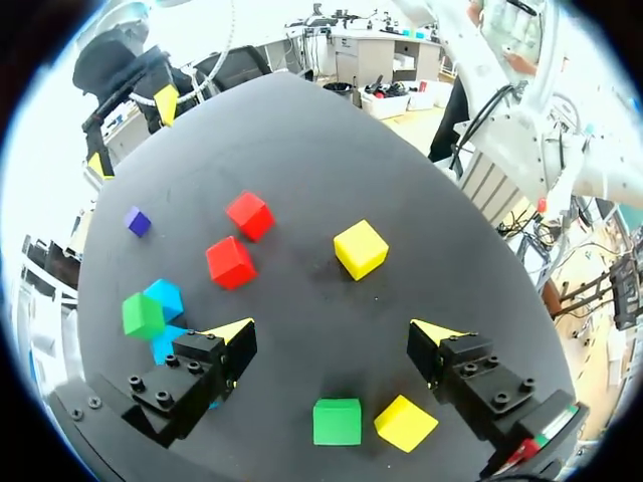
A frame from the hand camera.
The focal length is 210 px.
What depth would a depth sensor at the camera report for pixel column 246, row 125 in mm? Leave out the unit. Answer: 311
Which is at less depth: pixel column 216, row 183 or pixel column 284, row 406? Answer: pixel column 284, row 406
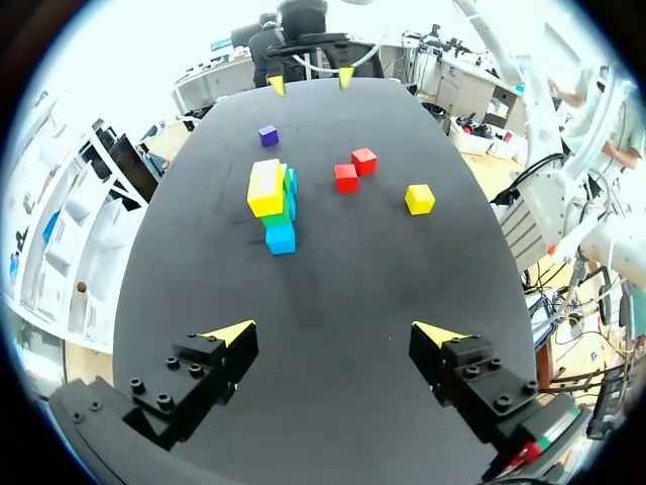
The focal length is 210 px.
What depth would a depth sensor at the camera report for pixel column 332, row 261 in mm? Leave out the unit. Answer: 258
Which is at less depth: pixel column 201, row 97 or pixel column 331, row 203? Answer: pixel column 331, row 203
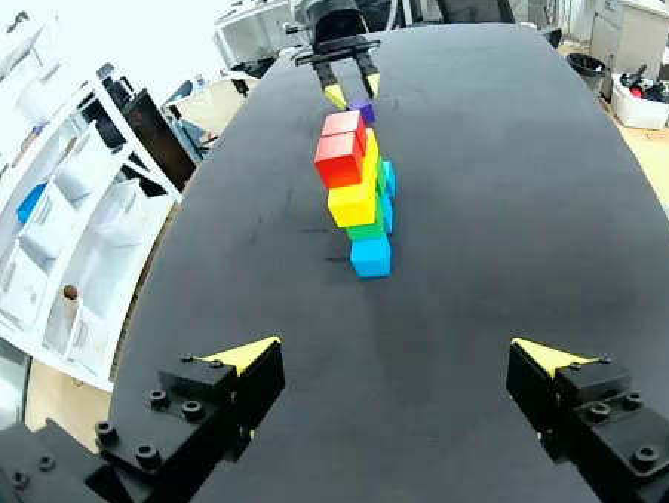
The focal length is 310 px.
What depth would a depth sensor at the camera report for pixel column 374, row 12 in mm? Leave out the unit. Answer: 1454
Which is at less depth: pixel column 349, row 435 or pixel column 159, row 336? Answer: pixel column 349, row 435
